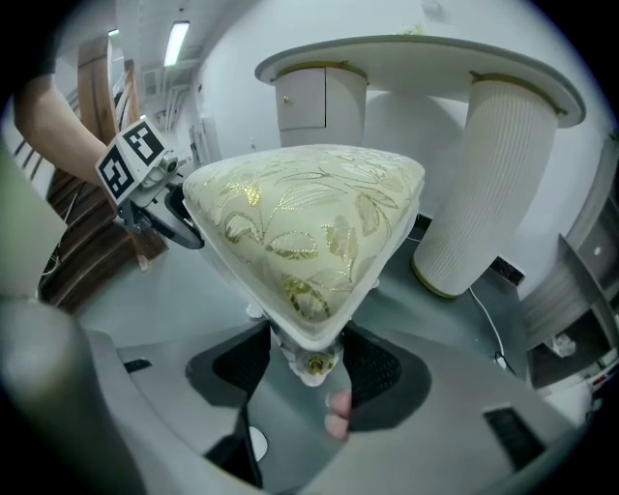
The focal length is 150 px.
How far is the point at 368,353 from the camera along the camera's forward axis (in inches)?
2.59

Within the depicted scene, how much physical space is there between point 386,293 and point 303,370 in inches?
19.50

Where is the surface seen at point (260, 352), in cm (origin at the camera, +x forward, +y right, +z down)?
(7.7, -3.1, 6.4)

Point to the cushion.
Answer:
(305, 227)

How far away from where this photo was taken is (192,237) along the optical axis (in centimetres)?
17.5

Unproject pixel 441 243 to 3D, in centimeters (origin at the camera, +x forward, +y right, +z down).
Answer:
(41.6, 46.4, -2.2)

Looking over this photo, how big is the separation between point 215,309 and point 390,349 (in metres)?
0.50

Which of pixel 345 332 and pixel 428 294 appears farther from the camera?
pixel 428 294

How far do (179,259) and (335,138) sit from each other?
2.902 ft

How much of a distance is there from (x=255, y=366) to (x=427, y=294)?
626 millimetres

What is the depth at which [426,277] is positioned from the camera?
1.569 feet

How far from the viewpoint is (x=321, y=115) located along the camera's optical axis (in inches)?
18.11

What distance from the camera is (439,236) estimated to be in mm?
415

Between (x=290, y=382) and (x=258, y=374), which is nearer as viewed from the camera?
(x=258, y=374)

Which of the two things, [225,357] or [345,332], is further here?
[345,332]

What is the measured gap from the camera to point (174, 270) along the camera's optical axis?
513 mm

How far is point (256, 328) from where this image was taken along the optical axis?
8.1 centimetres

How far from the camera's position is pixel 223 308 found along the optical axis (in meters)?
0.40
